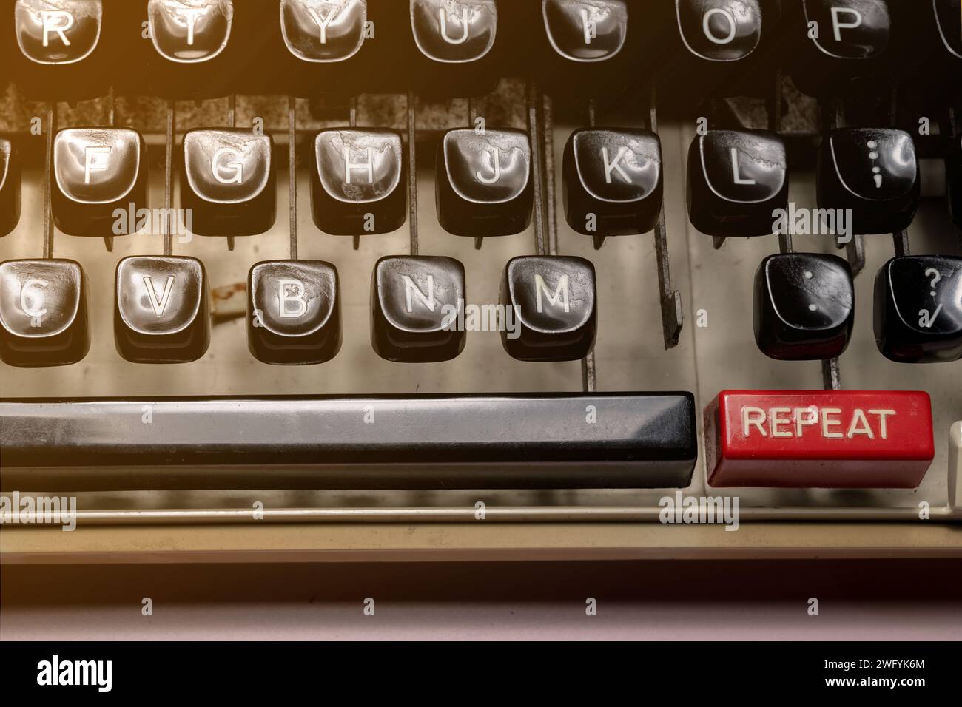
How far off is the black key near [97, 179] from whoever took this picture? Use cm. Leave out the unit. 18.7
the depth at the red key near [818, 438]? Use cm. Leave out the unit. 18.3
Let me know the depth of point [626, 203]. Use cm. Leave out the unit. 18.7
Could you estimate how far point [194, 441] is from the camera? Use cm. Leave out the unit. 18.2
